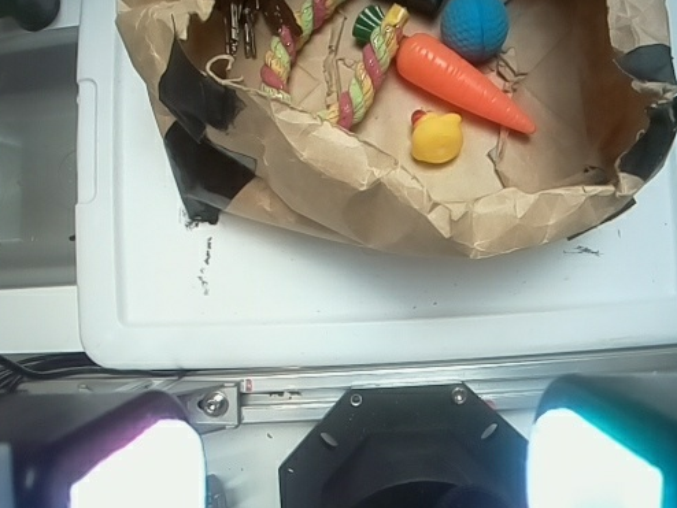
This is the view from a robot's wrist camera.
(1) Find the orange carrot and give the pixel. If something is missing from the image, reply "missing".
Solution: x=463, y=85
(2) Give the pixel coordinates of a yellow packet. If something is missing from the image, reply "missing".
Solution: missing
